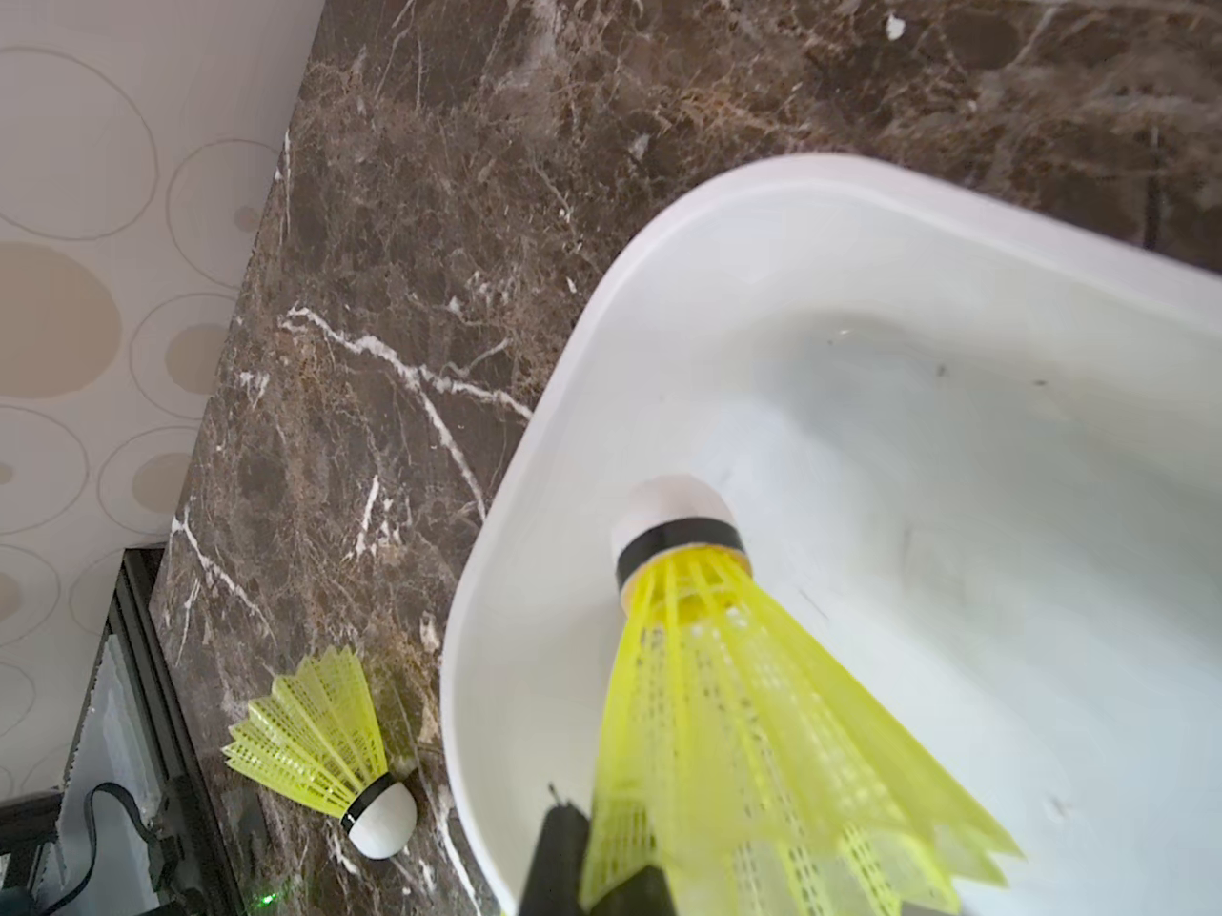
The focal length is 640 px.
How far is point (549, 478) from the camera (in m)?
0.160
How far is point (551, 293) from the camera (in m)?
0.247
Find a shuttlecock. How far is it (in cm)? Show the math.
Location: (742, 754)
Edges: (579, 892), (842, 667)
Size in pixels = sqrt((842 - 579)^2 + (892 - 667)^2) = 346 px
True size ≈ 4.5 cm
Depth = focal length * true size / size in pixels = 640 * 4.5 / 346 = 8.3 cm
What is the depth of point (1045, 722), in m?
0.137
